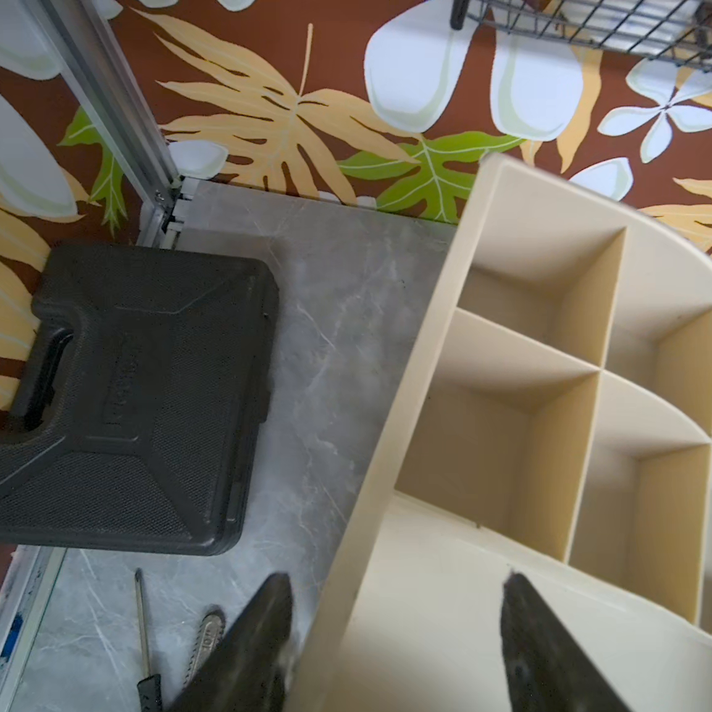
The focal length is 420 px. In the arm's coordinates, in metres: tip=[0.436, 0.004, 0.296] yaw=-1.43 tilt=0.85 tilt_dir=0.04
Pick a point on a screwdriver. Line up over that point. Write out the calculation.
Screwdriver: pixel (149, 685)
Going straight down, the gripper lands at: (357, 559)
Offset right in the picture ≈ -0.148 m
Offset up in the picture ≈ -0.077 m
Picture right, in the arm's axes = (cos(yaw), sin(yaw)) = (cos(-1.43), sin(-1.43)) = (0.140, -0.990)
Picture up, in the arm's axes = (-sin(yaw), cos(yaw)) = (0.990, 0.140)
Move = offset right × picture right + offset up × picture up = -0.148 × (0.140, -0.990) + (-0.077) × (0.990, 0.140) = (-0.097, 0.136) m
New position = tip + move = (0.436, 0.004) + (-0.097, 0.136) = (0.339, 0.140) m
Distance to move = √((-0.097)² + 0.136²) = 0.167 m
Lined up already (within 0.02 m)? 0.167 ≥ 0.02, so no
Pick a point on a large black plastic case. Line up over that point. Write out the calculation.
Large black plastic case: pixel (117, 464)
Going straight down, the gripper lands at: (357, 559)
Offset right in the picture ≈ -0.179 m
Offset up in the picture ≈ 0.063 m
Picture right, in the arm's axes = (cos(yaw), sin(yaw)) = (cos(-1.43), sin(-1.43)) = (0.140, -0.990)
Picture up, in the arm's axes = (-sin(yaw), cos(yaw)) = (0.990, 0.140)
Move = offset right × picture right + offset up × picture up = -0.179 × (0.140, -0.990) + 0.063 × (0.990, 0.140) = (0.037, 0.186) m
New position = tip + move = (0.436, 0.004) + (0.037, 0.186) = (0.473, 0.190) m
Distance to move = √(0.037² + 0.186²) = 0.190 m
Lined up already (within 0.02 m)? 0.190 ≥ 0.02, so no
